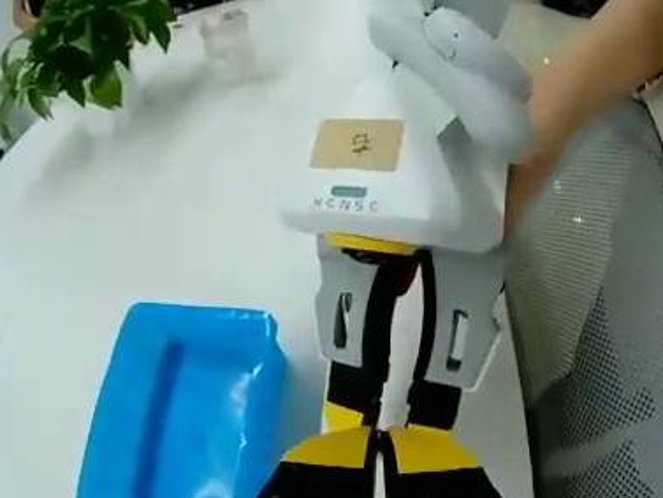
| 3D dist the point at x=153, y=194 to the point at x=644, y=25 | 51 cm |
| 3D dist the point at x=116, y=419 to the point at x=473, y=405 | 25 cm |
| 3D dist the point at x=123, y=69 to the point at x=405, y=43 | 61 cm |
